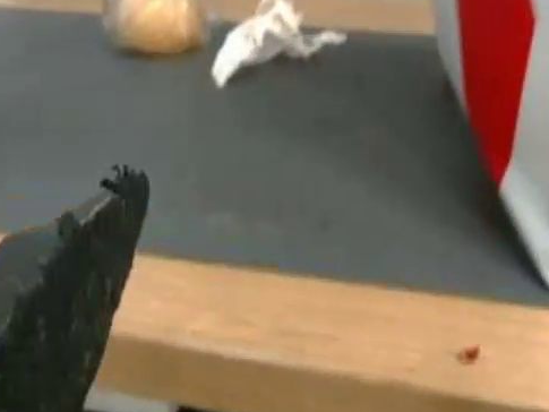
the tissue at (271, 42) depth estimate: 49.7 centimeters
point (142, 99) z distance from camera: 43.0 centimeters
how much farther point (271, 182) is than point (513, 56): 9.2 centimeters
